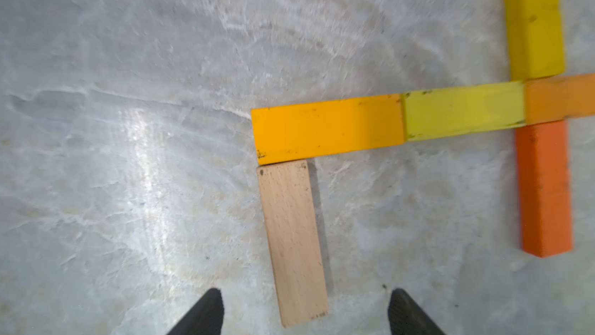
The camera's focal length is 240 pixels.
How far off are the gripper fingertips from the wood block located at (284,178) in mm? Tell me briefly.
Looks like 62 mm.
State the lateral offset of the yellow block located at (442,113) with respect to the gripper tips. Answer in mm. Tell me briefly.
Looks like 83 mm right.
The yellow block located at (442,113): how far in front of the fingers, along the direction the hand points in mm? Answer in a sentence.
The yellow block located at (442,113) is 85 mm ahead.
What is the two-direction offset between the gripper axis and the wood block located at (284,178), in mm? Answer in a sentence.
The in-plane displacement from the gripper axis to the wood block located at (284,178) amounts to 15 mm left and 21 mm up.
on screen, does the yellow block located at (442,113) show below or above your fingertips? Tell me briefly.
The yellow block located at (442,113) appears above the fingertips in the image.
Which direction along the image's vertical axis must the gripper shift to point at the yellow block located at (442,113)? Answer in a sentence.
I'd say up.
